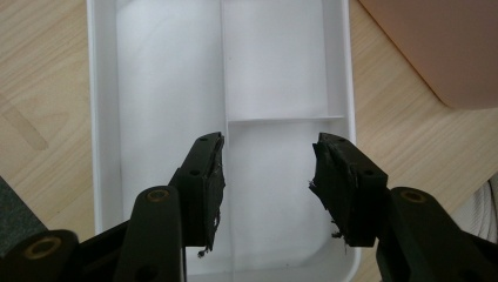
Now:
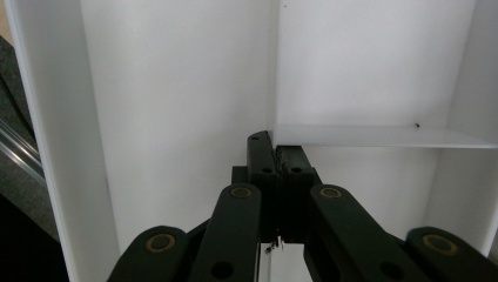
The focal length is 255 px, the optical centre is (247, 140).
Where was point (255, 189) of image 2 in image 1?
on the gripper
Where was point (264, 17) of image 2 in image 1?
out of view
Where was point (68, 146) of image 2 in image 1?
out of view
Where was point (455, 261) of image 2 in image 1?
on the gripper
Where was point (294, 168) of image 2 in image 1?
on the gripper
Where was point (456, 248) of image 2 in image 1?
on the gripper
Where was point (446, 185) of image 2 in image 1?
out of view
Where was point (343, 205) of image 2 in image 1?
on the gripper
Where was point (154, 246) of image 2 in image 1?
on the gripper
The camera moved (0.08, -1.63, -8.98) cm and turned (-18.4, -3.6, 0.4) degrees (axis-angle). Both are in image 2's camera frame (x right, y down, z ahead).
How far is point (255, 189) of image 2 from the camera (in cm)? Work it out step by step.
In image 1: it moves with the camera, so can't triangulate
Depth: about 7.6 cm
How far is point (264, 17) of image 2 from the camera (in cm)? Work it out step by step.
In image 1: out of view, so can't triangulate
Depth: about 14.1 cm
